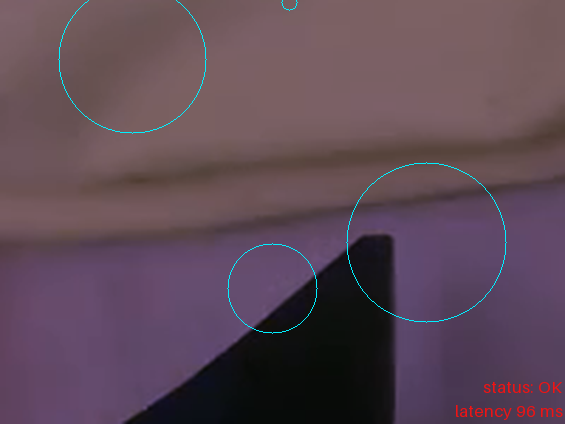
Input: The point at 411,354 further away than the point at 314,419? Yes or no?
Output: Yes
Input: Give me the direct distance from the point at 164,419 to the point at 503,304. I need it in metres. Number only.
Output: 0.067
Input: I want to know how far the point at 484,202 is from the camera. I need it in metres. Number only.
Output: 0.125
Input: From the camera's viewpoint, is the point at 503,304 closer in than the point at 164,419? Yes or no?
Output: No
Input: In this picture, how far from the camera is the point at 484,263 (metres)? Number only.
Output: 0.124
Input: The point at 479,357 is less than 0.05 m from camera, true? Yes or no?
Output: No
